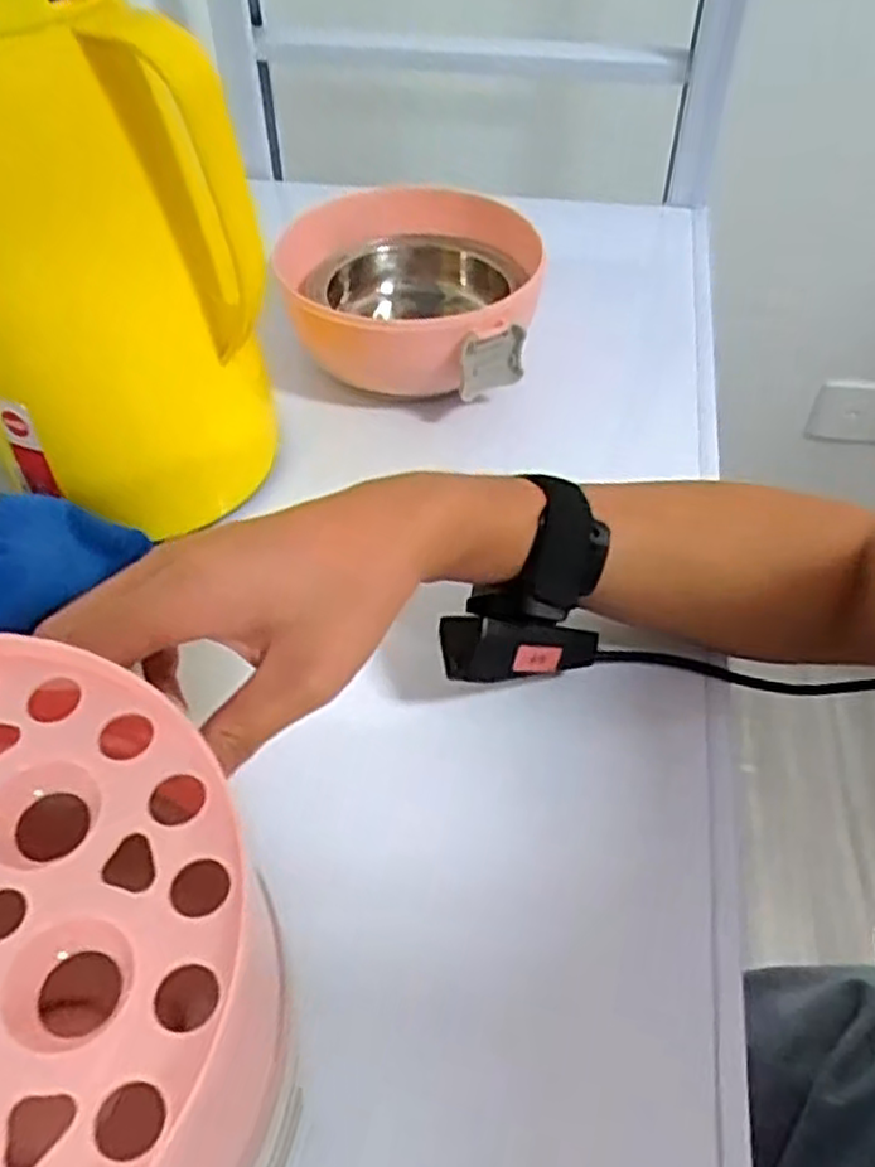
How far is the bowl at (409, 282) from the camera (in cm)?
57.1
